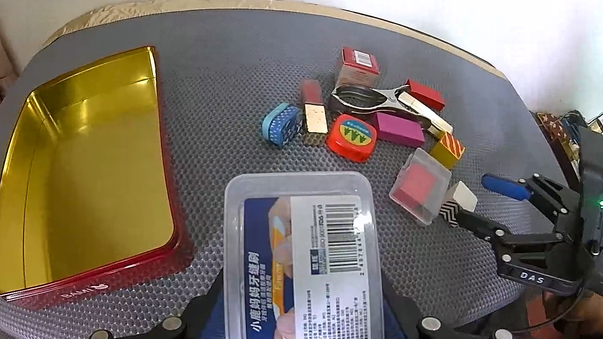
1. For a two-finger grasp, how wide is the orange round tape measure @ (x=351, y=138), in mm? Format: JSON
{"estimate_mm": 49}
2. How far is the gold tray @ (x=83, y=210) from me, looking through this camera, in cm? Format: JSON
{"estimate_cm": 18.3}
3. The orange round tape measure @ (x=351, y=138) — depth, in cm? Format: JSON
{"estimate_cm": 25.8}
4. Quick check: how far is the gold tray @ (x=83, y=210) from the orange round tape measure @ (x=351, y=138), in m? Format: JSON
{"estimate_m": 0.278}
